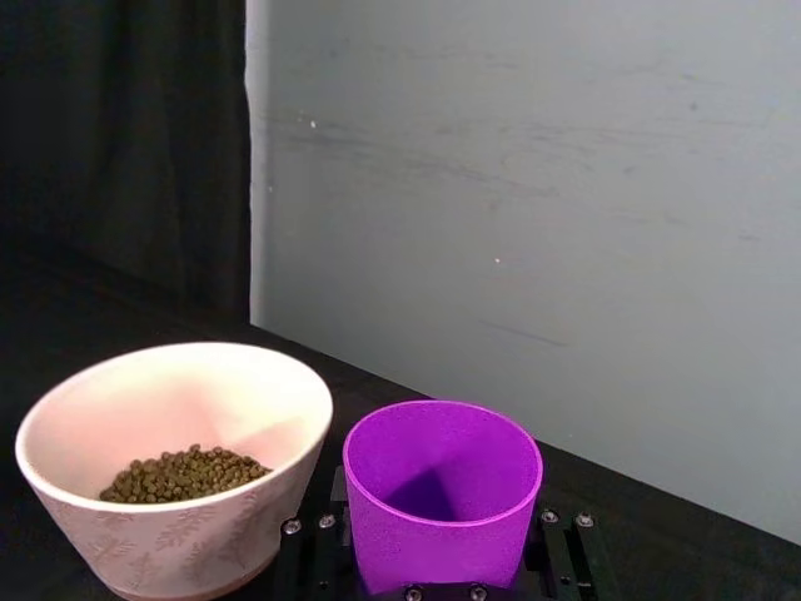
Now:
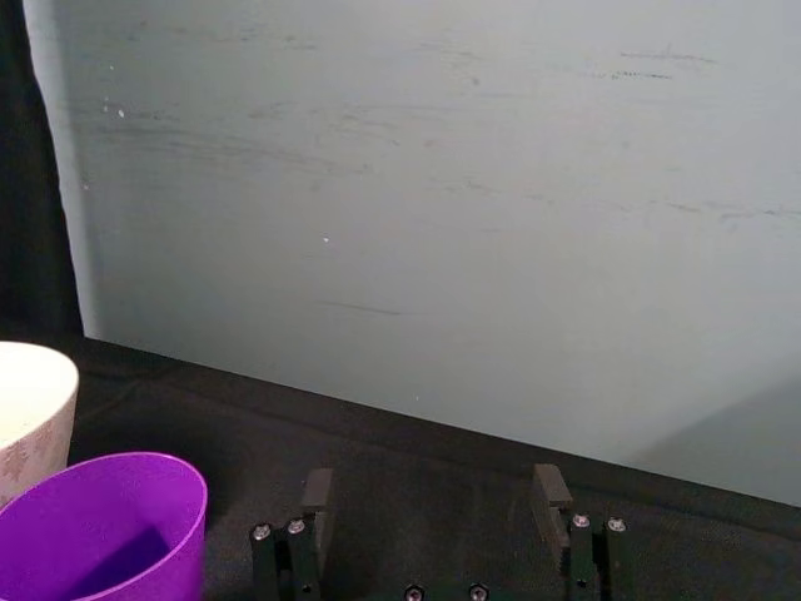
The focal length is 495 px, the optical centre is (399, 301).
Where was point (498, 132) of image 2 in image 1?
[714, 162]
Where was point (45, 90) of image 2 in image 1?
[251, 101]
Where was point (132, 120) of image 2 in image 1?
[321, 131]
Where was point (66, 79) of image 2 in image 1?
[269, 91]
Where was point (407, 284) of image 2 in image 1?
[579, 316]
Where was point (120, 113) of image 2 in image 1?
[312, 123]
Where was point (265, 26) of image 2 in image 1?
[466, 45]
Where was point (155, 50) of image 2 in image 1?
[353, 66]
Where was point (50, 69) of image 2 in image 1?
[258, 82]
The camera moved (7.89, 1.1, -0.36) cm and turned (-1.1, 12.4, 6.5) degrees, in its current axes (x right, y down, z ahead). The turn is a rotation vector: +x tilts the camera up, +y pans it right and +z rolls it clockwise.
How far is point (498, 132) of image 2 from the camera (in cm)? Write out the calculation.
Match in image 1: (714, 162)
Lens distortion: small
With the camera's turn undone = (714, 162) rotated by (1.1, -12.4, -6.5) degrees = (566, 140)
Shift in x = 566 − 498 = 68 px
Pixels from centre = 566 − 399 = 167 px
Depth = (focal length × move right − pixels from centre × move ahead) ÷ shift = (495 × 7.89 − 167 × (-0.36)) ÷ 68 = (3905.55 − (-60.12)) ÷ 68 = 3965.67 ÷ 68 = 58.3 cm
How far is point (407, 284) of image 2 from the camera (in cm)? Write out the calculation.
Match in image 1: (579, 316)
Lens distortion: small
With the camera's turn undone = (579, 316) rotated by (1.1, -12.4, -6.5) degrees = (465, 292)
Shift in x = 465 − 407 = 58 px
Pixels from centre = 465 − 399 = 66 px
Depth = (focal length × move right − pixels from centre × move ahead) ÷ shift = (495 × 7.89 − 66 × (-0.36)) ÷ 58 = (3905.55 − (-23.76)) ÷ 58 = 3929.31 ÷ 58 = 67.7 cm
